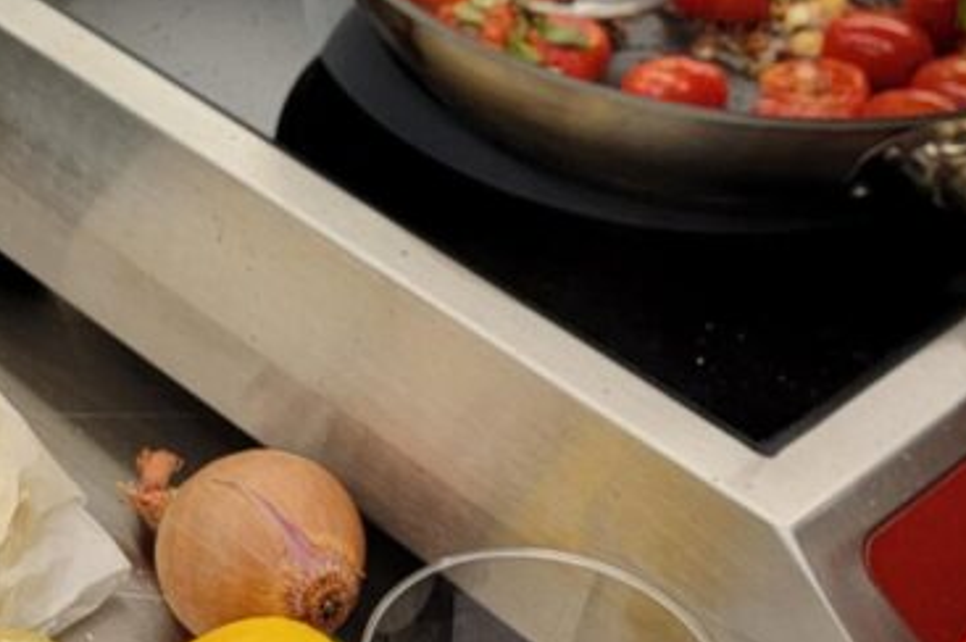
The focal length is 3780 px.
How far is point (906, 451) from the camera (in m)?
1.183
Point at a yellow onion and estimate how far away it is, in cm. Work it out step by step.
Location: (251, 538)
Opposite edges: (125, 493), (359, 569)
Apparent span = √((359 - 125)² + (569 - 493)²) = 246 px
True span ≈ 7.9 cm
Depth = focal length × true span / apparent span = 3780 × 7.9 / 246 = 121.4 cm
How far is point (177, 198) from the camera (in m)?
1.285
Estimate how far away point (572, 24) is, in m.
1.323
